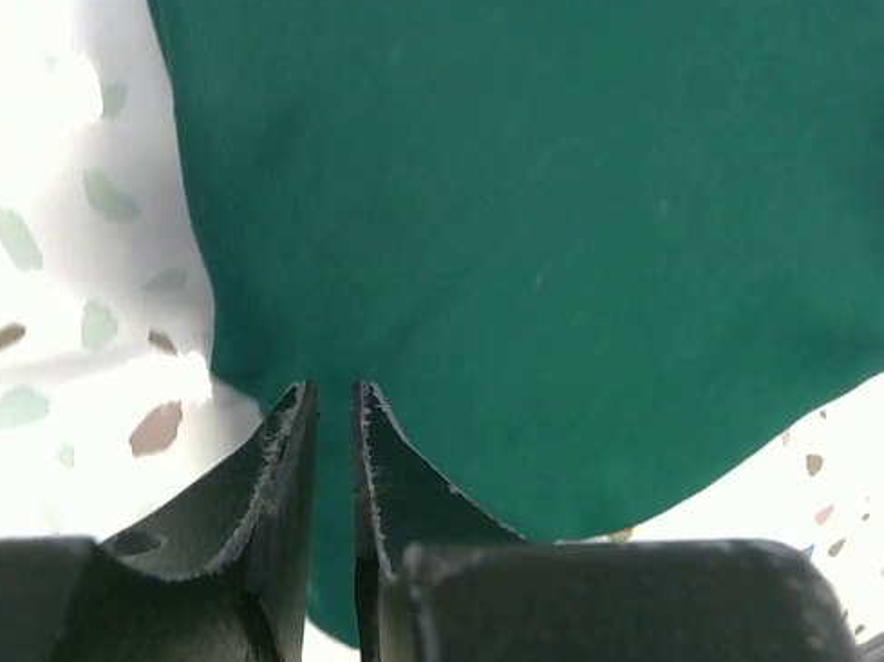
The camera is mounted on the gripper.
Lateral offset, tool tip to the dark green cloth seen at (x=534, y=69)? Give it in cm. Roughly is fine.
6 to the right
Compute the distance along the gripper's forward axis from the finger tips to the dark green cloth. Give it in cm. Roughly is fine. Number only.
11
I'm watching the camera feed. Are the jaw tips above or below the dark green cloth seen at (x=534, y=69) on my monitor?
below
